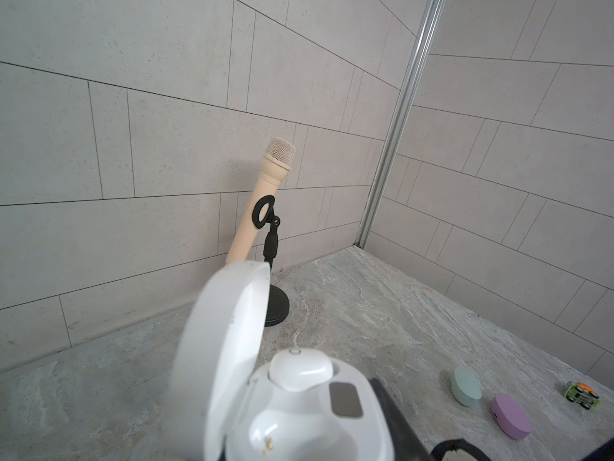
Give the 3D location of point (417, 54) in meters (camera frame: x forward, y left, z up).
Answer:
(0.731, -0.304, 0.449)

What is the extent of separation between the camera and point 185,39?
13.90 inches

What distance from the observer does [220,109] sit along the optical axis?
41.9 cm

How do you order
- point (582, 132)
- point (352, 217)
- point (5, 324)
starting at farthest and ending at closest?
1. point (352, 217)
2. point (582, 132)
3. point (5, 324)

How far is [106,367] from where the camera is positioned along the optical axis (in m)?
0.35

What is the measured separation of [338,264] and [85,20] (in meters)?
0.64

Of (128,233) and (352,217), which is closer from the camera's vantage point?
(128,233)

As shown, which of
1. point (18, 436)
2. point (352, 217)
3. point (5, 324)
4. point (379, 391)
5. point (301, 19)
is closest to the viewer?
point (379, 391)

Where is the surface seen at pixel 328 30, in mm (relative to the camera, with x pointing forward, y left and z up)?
(508, -41, 353)

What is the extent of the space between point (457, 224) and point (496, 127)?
24.4 centimetres

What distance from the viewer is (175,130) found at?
15.14 inches

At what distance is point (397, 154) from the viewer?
827 mm

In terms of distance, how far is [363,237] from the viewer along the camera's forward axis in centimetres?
93.7

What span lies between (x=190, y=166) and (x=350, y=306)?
42.0cm

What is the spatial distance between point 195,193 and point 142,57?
7.12 inches

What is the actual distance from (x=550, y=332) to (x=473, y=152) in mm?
469

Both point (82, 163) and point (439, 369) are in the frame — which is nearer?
point (82, 163)

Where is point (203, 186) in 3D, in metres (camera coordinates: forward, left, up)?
(0.446, 0.178, 0.068)

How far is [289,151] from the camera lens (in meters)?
0.40

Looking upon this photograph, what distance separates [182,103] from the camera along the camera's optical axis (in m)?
0.38

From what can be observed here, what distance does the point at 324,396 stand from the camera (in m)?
0.07

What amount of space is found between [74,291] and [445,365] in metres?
0.63

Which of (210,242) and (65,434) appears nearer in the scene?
(65,434)
